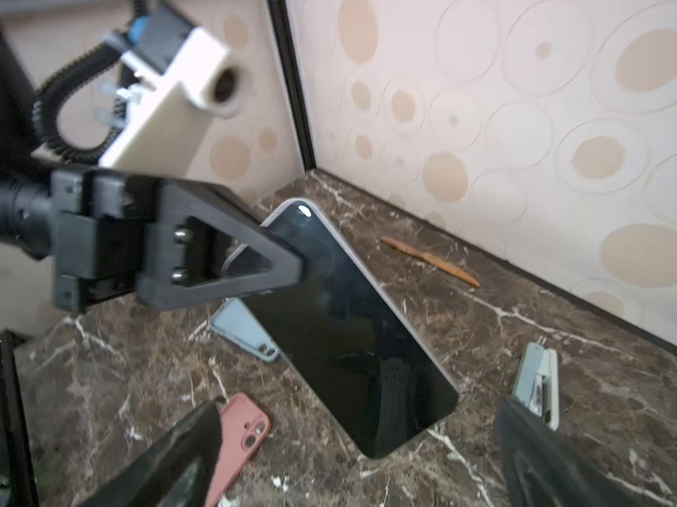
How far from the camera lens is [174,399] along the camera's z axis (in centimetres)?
44.3

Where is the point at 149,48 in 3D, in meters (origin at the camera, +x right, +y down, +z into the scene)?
(-0.094, -0.096, 0.149)

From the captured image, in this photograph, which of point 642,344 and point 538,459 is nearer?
point 538,459

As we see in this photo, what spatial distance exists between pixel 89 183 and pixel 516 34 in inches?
19.18

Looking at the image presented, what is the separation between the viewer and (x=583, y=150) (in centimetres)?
37.6

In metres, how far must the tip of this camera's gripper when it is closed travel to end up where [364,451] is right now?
0.111

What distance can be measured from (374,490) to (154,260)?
344 mm

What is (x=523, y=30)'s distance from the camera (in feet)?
1.171

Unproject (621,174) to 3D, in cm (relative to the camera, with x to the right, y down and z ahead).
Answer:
(38.5, -10.1, 35.7)

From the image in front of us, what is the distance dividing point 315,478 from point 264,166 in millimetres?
685

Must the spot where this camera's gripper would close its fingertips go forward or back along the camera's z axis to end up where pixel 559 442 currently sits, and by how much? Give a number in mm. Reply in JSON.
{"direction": "back", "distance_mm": 27}

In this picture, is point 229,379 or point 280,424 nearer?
point 280,424

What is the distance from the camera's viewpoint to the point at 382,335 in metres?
0.161

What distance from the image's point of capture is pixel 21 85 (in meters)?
0.162

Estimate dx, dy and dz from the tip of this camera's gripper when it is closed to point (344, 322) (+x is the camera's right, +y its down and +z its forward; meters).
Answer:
(-0.002, -0.013, 0.070)

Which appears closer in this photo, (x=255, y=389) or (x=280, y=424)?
(x=280, y=424)

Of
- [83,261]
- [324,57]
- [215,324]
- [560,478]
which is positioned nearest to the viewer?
[560,478]

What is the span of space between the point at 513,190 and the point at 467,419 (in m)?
0.359

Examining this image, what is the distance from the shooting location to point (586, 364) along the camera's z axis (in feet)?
1.272

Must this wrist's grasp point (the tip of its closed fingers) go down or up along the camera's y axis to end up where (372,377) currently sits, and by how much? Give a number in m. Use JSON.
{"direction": "down", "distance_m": 0.020}

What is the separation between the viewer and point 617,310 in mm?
445

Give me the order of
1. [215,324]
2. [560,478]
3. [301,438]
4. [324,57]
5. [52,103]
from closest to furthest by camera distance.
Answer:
[560,478] → [52,103] → [301,438] → [215,324] → [324,57]

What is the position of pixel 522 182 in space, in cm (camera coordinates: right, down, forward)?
(31.5, -11.4, 46.1)

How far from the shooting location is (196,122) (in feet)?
0.566

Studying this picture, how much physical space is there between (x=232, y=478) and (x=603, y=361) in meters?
0.529

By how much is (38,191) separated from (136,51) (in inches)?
3.50

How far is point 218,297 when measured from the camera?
157 mm
